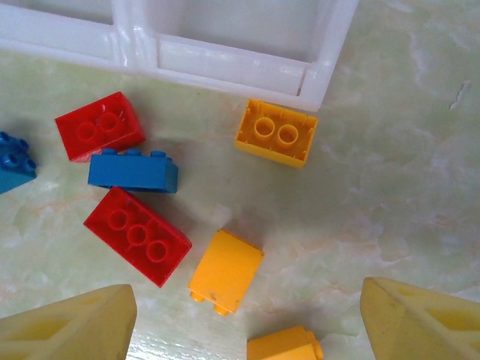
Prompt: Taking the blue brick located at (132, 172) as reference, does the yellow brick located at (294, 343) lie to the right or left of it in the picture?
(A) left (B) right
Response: B

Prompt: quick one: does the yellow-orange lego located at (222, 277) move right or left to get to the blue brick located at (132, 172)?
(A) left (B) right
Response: A

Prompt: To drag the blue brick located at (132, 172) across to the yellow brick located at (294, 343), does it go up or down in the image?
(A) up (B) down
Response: B

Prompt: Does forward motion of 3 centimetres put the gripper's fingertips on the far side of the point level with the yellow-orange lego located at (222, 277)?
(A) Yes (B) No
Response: B

